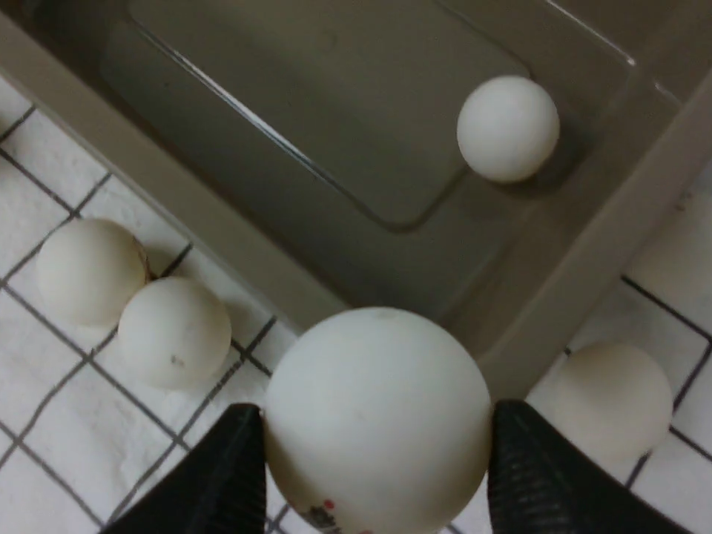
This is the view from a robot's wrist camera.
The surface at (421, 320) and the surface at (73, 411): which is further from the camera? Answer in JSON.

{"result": "surface at (73, 411)"}

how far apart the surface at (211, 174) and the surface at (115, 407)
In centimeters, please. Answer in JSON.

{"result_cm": 10.4}

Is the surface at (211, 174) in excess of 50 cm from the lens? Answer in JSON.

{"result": false}

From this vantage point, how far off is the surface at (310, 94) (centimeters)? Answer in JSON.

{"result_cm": 30.3}

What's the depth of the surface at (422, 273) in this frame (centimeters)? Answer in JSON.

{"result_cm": 27.8}

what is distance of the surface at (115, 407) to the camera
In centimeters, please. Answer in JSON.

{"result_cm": 26.4}

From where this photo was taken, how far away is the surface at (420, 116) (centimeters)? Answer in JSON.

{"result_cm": 30.0}

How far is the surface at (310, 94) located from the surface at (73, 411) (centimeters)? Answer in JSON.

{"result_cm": 16.6}

